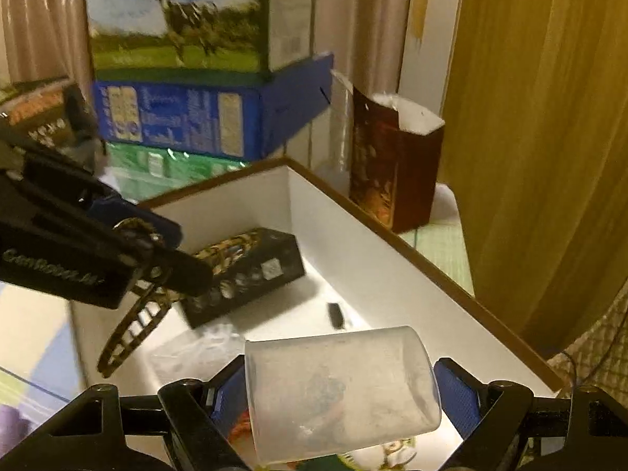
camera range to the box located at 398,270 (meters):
0.314
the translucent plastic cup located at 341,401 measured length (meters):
0.066
